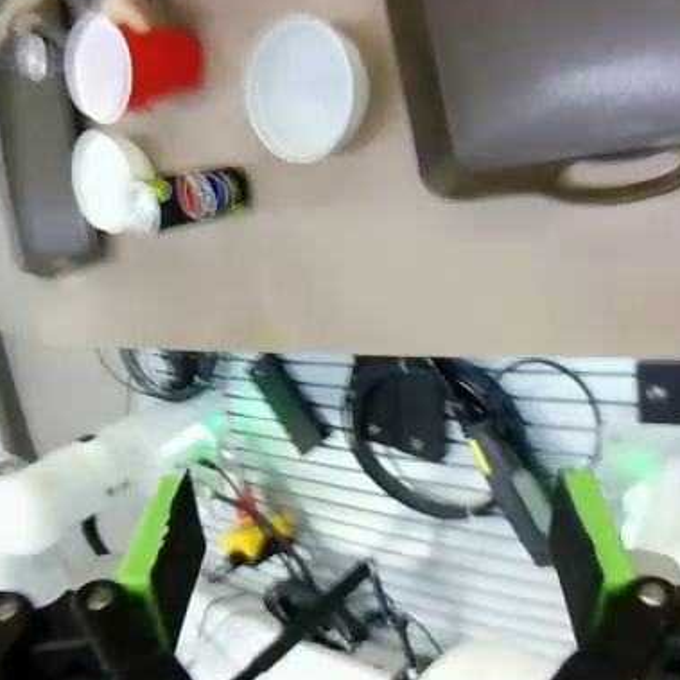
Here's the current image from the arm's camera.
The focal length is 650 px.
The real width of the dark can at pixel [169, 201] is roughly 4.5 cm.
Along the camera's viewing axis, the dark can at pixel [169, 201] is 53.6 cm out.
